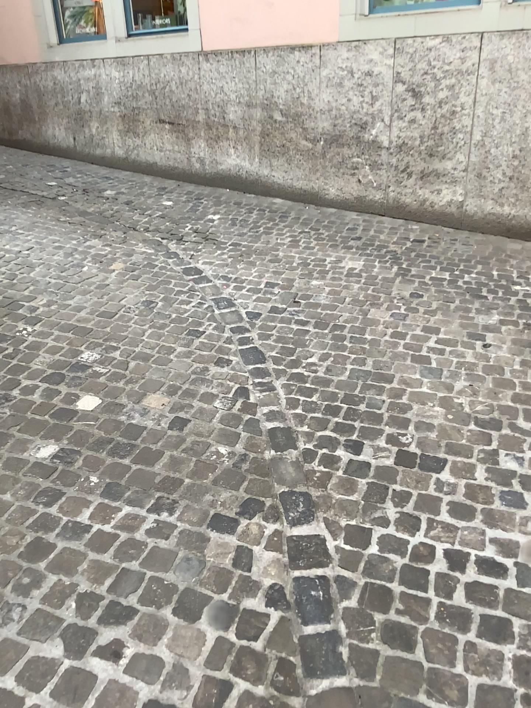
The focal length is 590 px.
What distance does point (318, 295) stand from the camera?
3477 mm

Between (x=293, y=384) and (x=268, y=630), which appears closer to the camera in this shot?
(x=268, y=630)

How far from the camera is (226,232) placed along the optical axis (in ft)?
14.8

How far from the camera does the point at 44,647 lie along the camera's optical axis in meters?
1.54

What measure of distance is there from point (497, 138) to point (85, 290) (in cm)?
299

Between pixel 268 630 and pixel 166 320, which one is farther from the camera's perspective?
pixel 166 320

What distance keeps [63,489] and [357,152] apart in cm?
374

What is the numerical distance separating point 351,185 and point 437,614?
390 cm

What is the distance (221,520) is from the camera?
193cm

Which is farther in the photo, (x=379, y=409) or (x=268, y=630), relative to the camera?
(x=379, y=409)

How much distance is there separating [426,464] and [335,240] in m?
2.52

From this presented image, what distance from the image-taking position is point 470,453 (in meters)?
2.16

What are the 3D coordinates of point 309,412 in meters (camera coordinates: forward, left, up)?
(2.45, -0.19, -0.27)

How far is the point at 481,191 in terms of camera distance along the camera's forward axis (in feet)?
14.1

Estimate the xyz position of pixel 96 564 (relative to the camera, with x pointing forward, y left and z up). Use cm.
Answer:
(176, 50, -66)

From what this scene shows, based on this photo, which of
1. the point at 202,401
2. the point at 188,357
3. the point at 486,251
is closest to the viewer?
the point at 202,401

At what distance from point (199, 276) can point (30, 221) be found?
5.68ft

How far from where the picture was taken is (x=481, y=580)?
167 centimetres

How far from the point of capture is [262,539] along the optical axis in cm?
185

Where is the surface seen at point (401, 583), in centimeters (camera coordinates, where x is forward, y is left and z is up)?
(168, -39, -68)

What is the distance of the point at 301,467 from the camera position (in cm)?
215

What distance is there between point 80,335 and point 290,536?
170 centimetres

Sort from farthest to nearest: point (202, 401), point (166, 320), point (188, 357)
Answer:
point (166, 320) → point (188, 357) → point (202, 401)
